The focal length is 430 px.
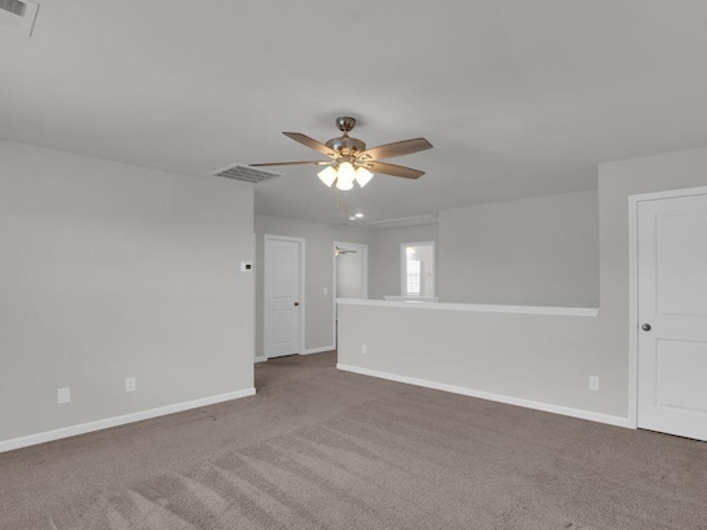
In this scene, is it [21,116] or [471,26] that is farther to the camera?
[21,116]

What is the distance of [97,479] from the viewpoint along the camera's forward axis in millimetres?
2910

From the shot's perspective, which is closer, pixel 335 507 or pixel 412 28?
pixel 412 28

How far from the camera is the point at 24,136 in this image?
11.1 feet

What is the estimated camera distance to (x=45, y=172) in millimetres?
3687

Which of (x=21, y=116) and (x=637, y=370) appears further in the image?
(x=637, y=370)

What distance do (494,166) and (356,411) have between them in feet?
8.97

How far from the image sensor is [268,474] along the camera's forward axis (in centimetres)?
289

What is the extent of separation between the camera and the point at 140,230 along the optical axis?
4204 millimetres

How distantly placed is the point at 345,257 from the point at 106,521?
9.14 m

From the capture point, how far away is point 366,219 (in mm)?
7439

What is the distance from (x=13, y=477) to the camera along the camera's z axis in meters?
3.00

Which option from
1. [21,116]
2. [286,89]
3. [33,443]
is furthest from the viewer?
[33,443]

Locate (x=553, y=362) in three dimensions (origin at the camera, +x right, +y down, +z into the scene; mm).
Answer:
(1977, 961, 4106)

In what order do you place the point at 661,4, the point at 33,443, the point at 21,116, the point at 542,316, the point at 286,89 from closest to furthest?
the point at 661,4 < the point at 286,89 < the point at 21,116 < the point at 33,443 < the point at 542,316

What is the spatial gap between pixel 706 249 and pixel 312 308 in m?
5.74

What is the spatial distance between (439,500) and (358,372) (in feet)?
11.3

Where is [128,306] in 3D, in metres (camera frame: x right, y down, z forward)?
(-2.08, 0.38, 4.11)

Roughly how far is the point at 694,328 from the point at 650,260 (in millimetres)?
629

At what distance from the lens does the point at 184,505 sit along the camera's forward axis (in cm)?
253

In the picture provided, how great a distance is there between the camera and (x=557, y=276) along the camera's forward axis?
5299mm

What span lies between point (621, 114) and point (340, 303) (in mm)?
4393

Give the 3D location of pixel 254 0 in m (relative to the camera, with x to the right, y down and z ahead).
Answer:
(-0.38, -1.01, 1.68)
